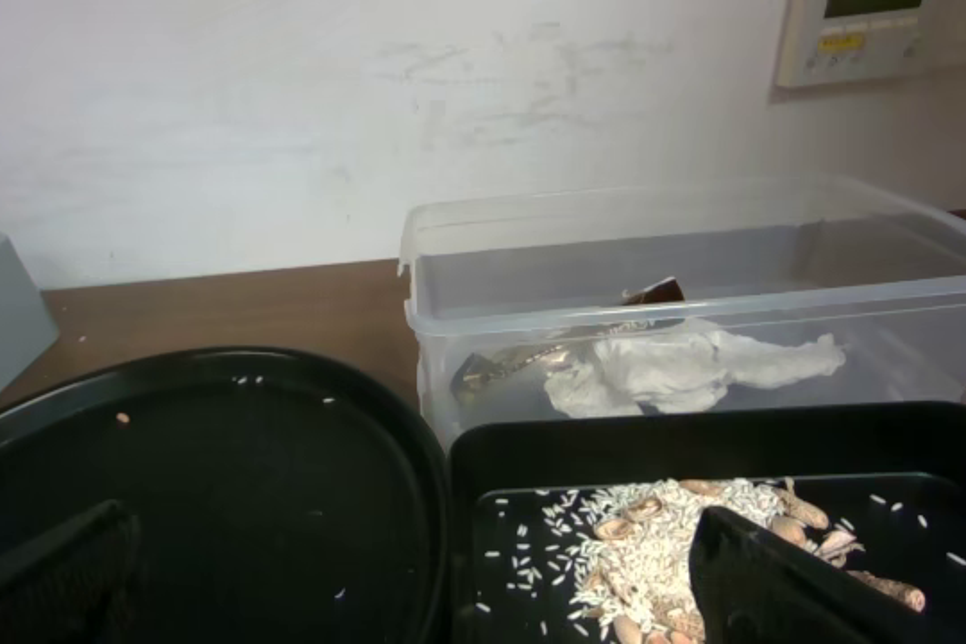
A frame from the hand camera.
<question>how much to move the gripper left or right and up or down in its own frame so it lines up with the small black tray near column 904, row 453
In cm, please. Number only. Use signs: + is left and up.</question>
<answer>[-25.7, -11.7]</answer>
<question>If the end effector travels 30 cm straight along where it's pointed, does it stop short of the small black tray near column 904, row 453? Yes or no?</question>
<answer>No.</answer>
